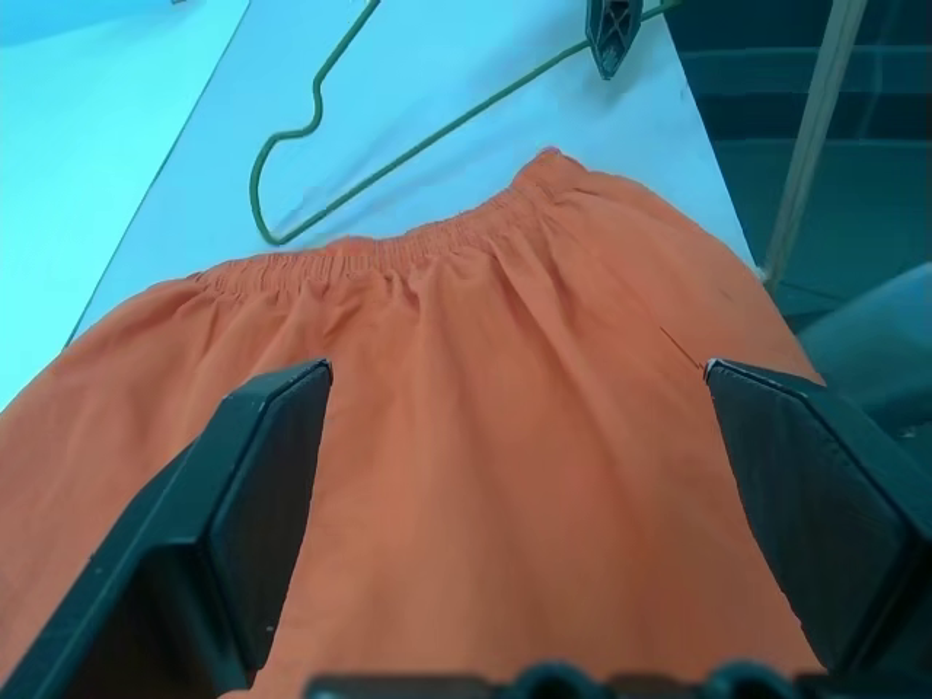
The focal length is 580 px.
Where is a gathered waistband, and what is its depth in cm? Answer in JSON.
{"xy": [551, 174], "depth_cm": 29.4}
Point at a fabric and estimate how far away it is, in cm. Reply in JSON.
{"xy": [526, 495], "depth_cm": 19.9}
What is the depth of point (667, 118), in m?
0.343
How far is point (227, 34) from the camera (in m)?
0.559
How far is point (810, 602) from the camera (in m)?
0.075
